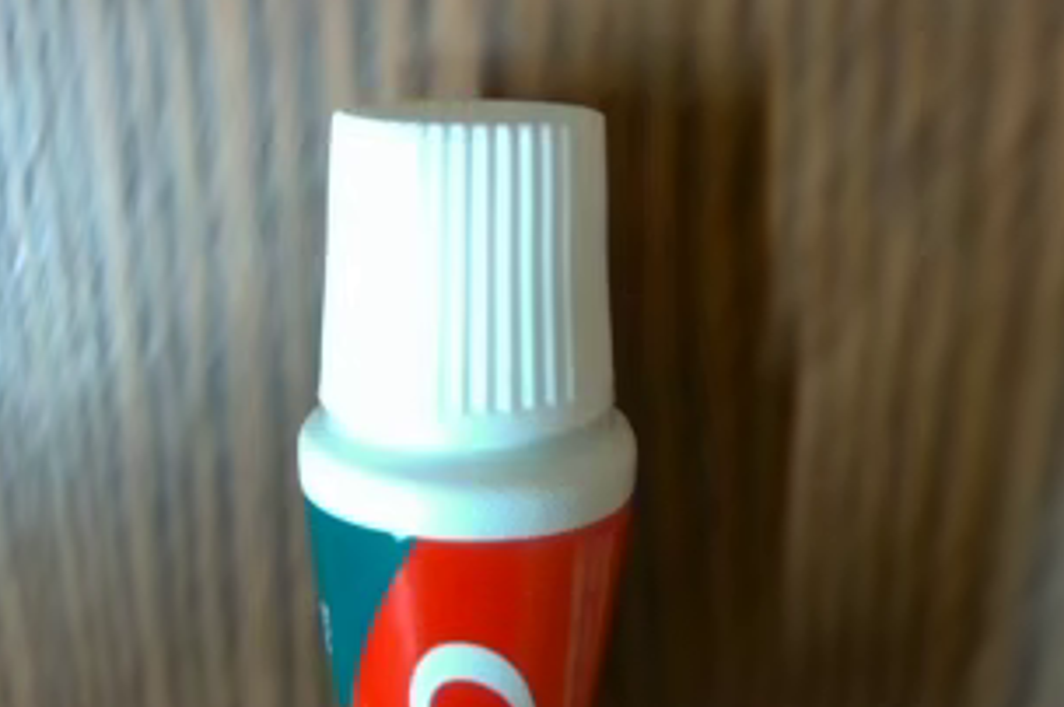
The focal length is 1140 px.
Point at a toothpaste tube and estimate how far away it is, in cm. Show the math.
Location: (467, 442)
Edges: (320, 584), (610, 584)
Size in the image = 610 - 320 = 290 px
Actual size ~ 1.7 cm
Distance from the camera = focal length * actual size / size in the image = 1140 * 1.7 / 290 = 6.7 cm
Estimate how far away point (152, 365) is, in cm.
8.9
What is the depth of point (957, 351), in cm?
7.9
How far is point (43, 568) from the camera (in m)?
0.097
